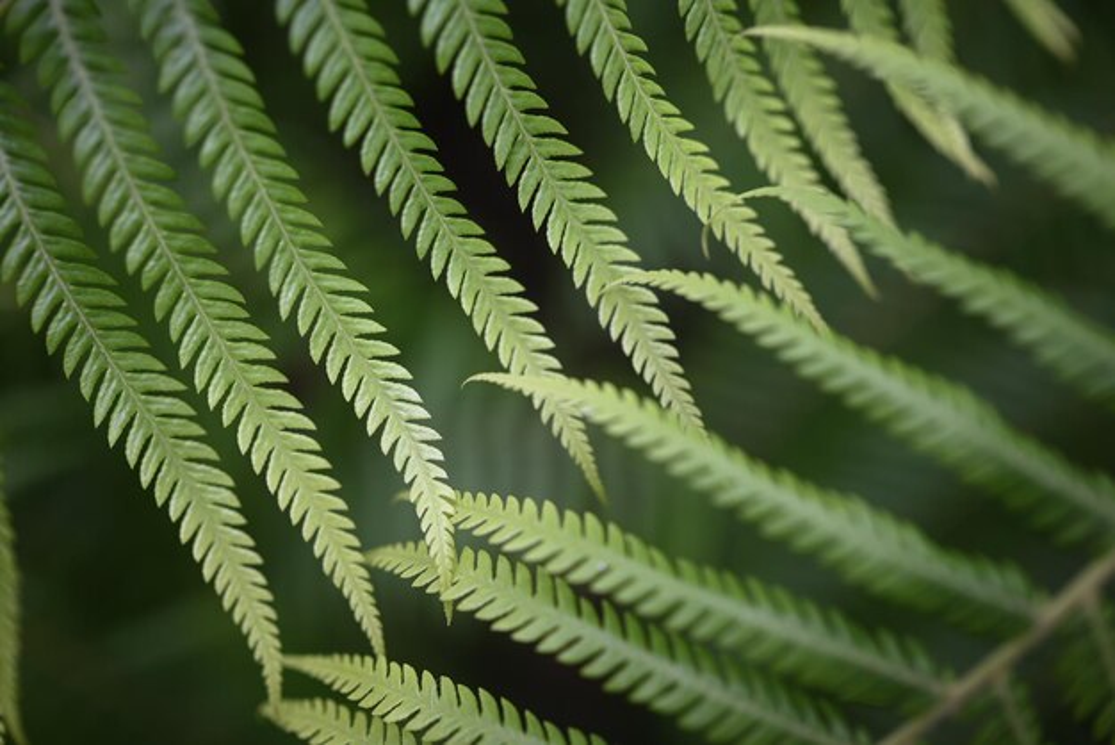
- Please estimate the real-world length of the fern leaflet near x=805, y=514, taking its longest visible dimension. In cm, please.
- Tip to tip, the fern leaflet near x=805, y=514 measures about 12.0 cm.
